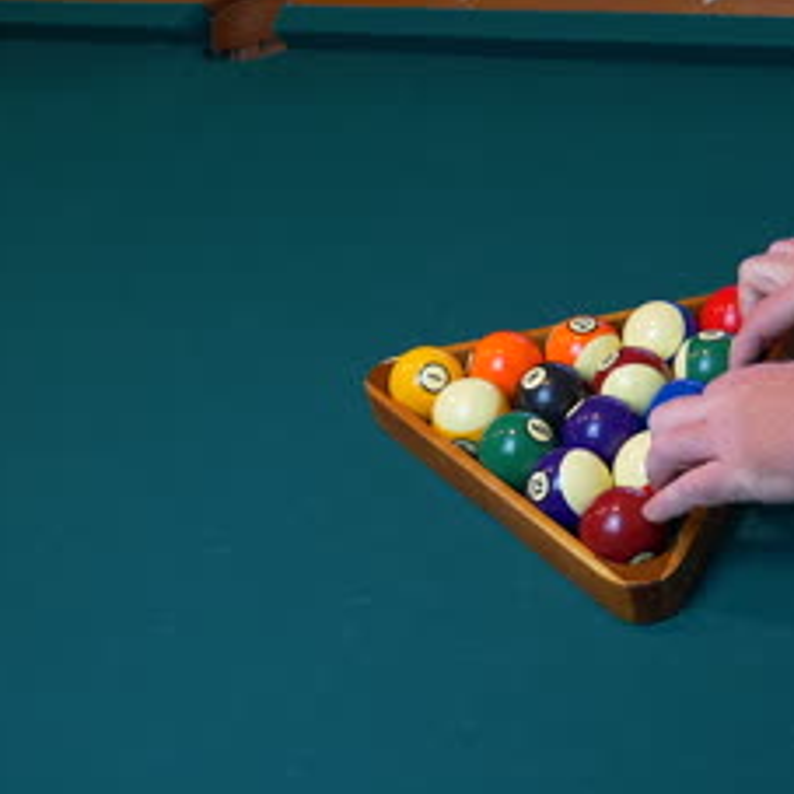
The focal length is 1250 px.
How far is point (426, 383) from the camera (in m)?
1.184
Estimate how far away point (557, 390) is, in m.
1.173
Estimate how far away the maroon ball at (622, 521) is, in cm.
96.0
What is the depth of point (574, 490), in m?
1.030
